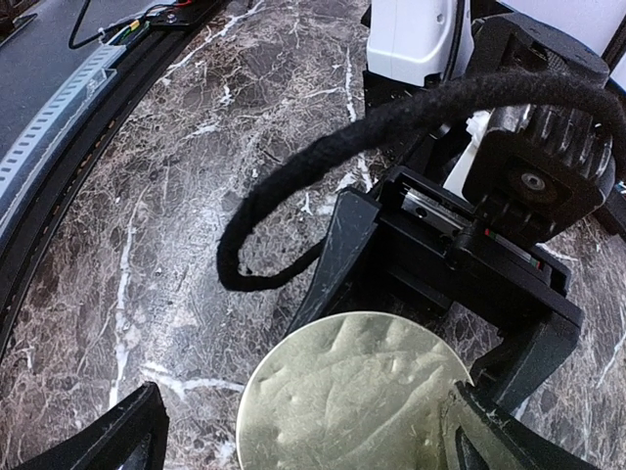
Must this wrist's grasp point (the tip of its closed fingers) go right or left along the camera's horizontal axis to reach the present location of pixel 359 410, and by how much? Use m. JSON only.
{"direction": "right", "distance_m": 0.017}

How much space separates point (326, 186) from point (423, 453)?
7.23 inches

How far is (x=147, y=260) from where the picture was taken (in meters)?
0.201

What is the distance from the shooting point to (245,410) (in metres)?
0.094

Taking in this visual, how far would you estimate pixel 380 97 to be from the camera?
214 mm

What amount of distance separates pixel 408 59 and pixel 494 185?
0.130 meters

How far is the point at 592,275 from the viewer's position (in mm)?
212

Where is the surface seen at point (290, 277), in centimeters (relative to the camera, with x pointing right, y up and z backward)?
(-0.8, -2.4, -19.3)

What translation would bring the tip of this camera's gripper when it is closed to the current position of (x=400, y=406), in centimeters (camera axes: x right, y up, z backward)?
(3.1, -0.4, -0.2)

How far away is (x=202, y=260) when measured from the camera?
20.3cm

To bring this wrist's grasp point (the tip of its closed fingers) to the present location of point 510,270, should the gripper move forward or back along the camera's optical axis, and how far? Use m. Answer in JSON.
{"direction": "forward", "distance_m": 0.026}

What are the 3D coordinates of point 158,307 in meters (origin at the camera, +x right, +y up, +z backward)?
(-0.087, -0.044, -0.186)

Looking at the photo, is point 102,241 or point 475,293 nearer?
point 475,293

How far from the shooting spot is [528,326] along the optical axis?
121 mm

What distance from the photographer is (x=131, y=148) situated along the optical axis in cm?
24.7

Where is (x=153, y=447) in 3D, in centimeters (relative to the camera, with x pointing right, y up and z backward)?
(-4.7, -6.6, -8.3)

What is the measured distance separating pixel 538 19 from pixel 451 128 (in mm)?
591

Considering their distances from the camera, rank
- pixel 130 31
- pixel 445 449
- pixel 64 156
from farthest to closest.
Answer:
pixel 130 31 > pixel 64 156 > pixel 445 449

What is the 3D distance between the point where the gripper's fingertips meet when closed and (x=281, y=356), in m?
0.018

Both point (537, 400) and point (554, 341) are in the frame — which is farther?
point (537, 400)

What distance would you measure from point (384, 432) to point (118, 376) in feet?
0.502

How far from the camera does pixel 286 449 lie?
0.088 m

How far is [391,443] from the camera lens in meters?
0.089

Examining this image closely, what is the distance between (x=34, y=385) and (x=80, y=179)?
162mm

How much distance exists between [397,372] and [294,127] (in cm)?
21.3

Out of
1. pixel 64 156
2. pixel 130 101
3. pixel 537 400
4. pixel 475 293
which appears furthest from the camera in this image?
pixel 130 101
